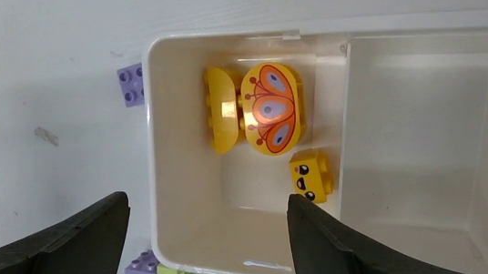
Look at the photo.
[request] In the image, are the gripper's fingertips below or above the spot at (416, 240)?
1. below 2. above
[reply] 2
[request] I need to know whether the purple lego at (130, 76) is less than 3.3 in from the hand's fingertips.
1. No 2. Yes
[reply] 1
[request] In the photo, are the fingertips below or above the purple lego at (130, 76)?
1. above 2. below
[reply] 2
